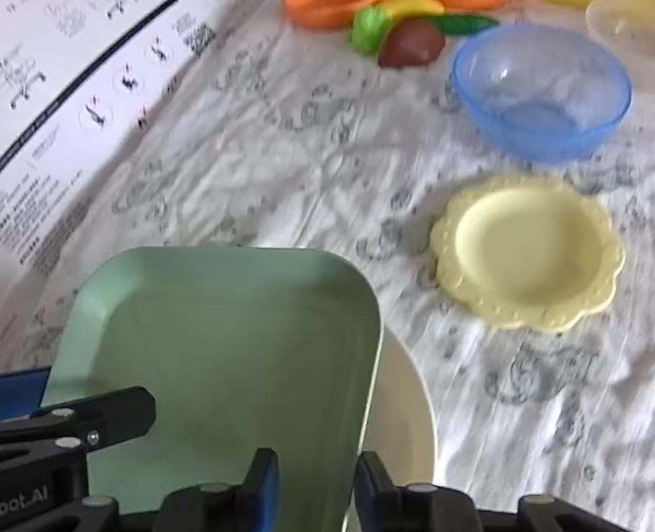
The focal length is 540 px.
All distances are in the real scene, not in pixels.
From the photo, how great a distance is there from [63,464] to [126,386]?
0.072 metres

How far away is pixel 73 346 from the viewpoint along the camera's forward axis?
7.88 inches

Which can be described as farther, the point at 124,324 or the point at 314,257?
the point at 124,324

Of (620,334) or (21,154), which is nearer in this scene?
(620,334)

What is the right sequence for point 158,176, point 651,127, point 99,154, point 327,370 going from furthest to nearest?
point 99,154
point 158,176
point 651,127
point 327,370

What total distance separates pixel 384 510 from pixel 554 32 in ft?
1.007

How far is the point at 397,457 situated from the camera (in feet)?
0.640

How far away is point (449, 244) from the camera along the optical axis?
0.265 meters

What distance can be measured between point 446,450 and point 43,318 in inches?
10.39

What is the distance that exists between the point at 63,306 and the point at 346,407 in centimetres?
24.1

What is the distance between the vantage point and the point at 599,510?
0.180 metres

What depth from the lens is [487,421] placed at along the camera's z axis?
0.214m

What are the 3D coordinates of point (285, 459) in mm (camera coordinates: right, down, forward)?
(-13, 58, 154)

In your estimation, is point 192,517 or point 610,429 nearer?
point 192,517

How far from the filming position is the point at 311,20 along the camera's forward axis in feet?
1.375

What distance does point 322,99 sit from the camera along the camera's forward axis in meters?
0.370

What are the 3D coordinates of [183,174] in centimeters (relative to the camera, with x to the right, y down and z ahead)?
(-9.9, -6.5, 36.1)

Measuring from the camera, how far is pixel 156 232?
335 millimetres

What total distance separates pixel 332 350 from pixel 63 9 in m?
0.448

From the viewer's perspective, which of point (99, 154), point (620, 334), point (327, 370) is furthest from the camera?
point (99, 154)

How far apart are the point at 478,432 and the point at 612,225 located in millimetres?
136

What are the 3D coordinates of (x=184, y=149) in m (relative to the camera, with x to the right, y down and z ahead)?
(-0.104, -0.087, 0.380)

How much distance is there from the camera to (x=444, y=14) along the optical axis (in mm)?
382
